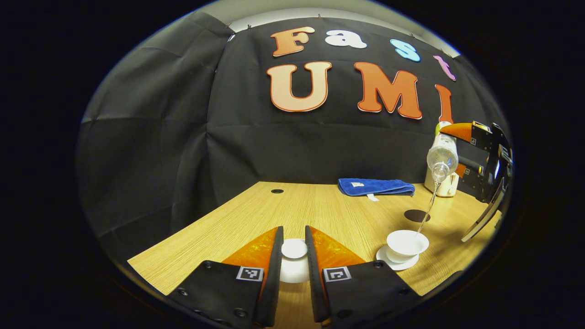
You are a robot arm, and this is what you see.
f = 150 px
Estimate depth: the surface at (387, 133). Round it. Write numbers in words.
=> Twenty-three inches.
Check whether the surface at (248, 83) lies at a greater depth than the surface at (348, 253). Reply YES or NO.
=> YES.
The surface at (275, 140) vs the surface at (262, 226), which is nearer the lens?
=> The surface at (262, 226).
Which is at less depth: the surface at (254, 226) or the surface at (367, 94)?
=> The surface at (254, 226).
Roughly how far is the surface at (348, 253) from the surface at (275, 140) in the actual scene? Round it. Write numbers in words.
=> Twenty-five inches.
